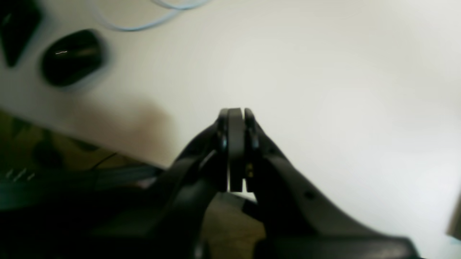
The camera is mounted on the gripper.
Query: Give me the width of the black mouse, please. [inches]
Result: approximately 2.6 inches
Query: Depth to the black mouse, please. [inches]
Result: approximately 11.2 inches
